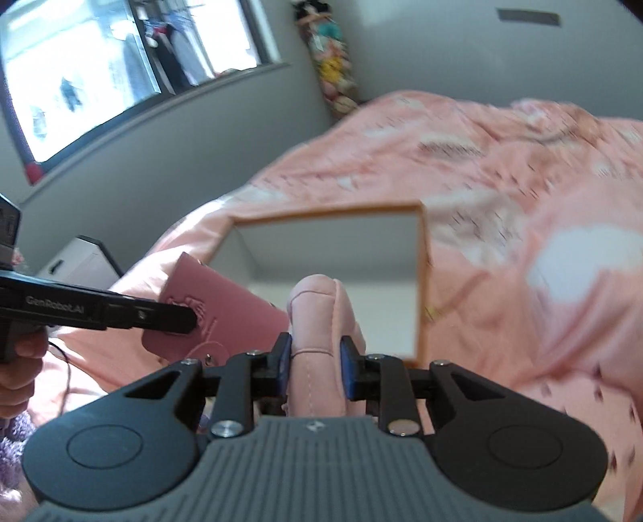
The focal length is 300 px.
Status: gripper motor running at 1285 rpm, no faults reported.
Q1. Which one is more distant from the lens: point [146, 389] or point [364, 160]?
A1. point [364, 160]

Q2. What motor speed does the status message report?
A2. The gripper motor is running at 1285 rpm.

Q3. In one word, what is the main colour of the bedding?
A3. Pink

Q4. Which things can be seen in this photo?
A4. A bed with rumpled covers, an open box, two small pouch-like items, a window, a black gripper and part of a hand holding another device.

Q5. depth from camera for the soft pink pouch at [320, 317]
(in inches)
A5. 5.1 inches

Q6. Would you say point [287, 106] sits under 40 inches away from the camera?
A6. no

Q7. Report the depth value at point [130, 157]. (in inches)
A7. 48.2 inches

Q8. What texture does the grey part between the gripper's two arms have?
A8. It has a series of parallel raised ridges.

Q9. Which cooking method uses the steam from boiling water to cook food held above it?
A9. Steaming

